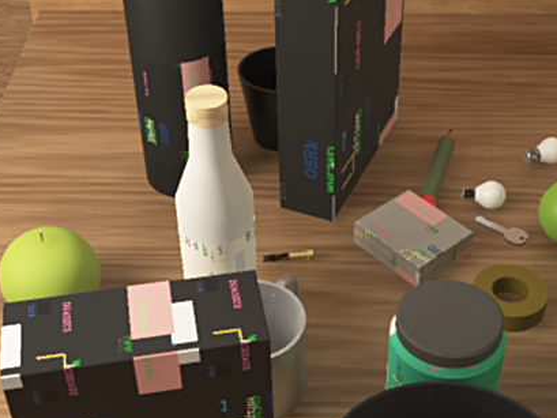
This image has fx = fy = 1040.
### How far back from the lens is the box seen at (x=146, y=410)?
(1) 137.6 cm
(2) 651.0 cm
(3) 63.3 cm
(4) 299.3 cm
(3)

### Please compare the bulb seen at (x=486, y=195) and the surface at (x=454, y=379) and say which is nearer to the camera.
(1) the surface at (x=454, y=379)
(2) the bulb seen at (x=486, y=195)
(1)

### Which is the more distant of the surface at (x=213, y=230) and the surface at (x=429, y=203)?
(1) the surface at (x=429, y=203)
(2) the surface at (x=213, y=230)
(1)

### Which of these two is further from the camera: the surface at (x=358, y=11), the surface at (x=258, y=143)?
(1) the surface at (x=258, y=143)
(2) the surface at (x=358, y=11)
(1)

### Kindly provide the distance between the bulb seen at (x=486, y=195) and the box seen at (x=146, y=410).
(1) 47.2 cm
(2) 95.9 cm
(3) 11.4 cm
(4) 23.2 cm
(1)

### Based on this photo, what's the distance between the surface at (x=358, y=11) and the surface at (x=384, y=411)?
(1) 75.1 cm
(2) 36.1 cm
(2)

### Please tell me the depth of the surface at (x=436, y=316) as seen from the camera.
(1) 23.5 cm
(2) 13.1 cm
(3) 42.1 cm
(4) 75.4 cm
(4)

